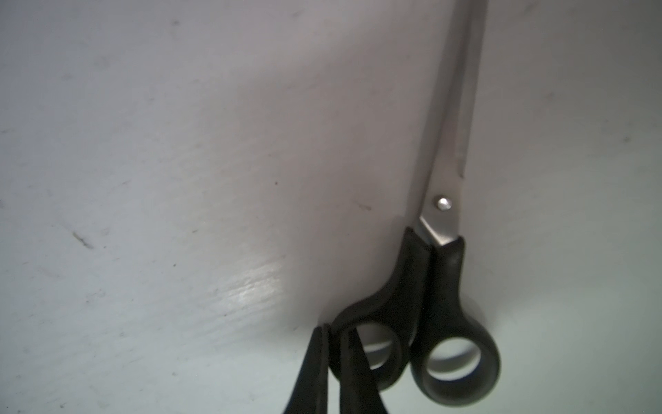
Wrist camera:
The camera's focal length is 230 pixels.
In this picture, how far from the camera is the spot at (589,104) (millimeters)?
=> 65
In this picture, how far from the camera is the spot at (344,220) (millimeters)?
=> 76
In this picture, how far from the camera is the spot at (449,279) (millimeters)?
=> 76
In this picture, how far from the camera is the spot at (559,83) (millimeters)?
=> 64
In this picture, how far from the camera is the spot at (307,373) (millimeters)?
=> 70
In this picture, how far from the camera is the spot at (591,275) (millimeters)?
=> 80
